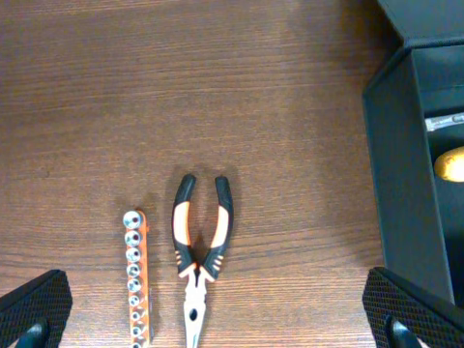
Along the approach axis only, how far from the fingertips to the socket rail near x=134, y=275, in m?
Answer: 0.134 m
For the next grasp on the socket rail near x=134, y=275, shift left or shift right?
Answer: left
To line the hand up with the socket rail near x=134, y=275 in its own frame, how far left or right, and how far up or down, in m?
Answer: left 0.072 m, down 0.126 m
